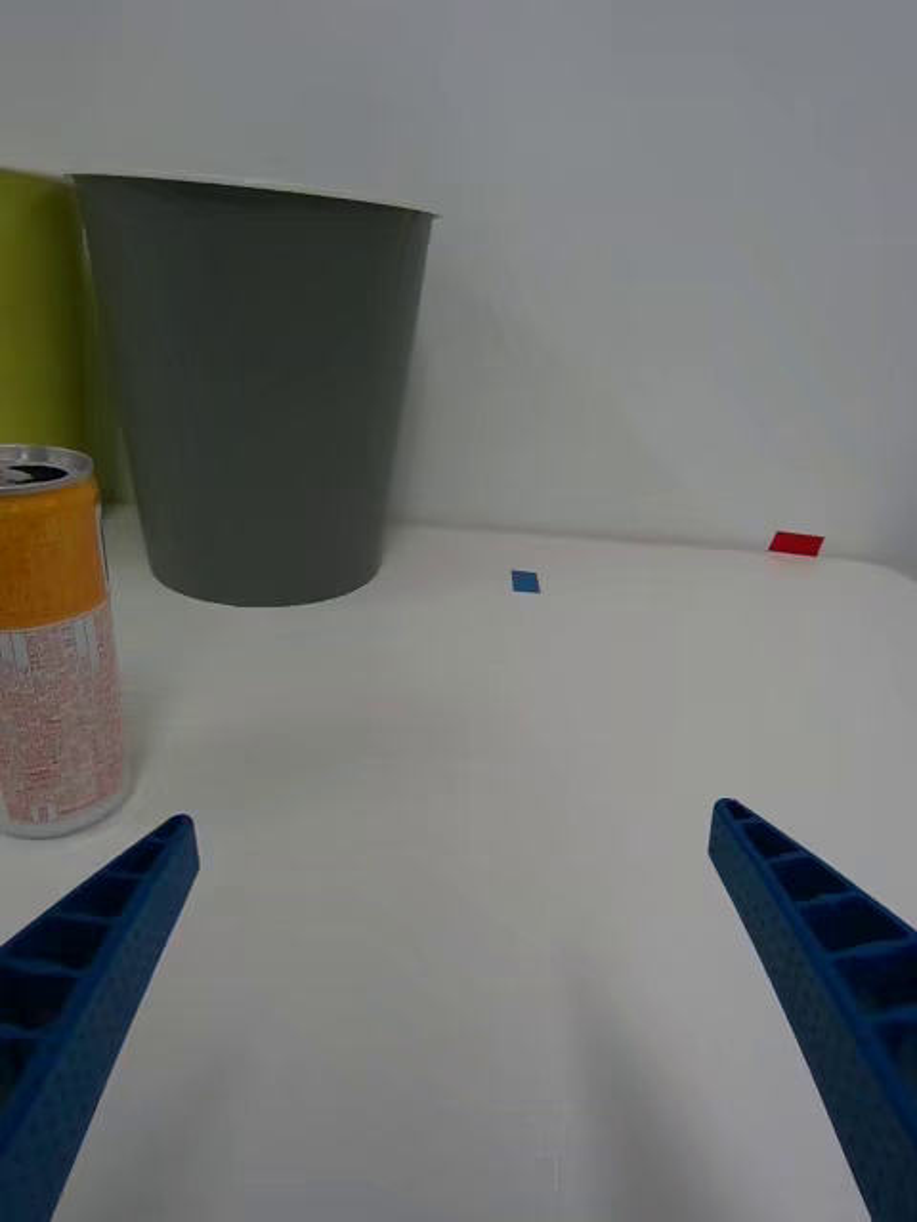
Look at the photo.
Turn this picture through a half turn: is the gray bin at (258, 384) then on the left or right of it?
Right
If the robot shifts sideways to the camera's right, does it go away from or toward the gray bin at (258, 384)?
Away from
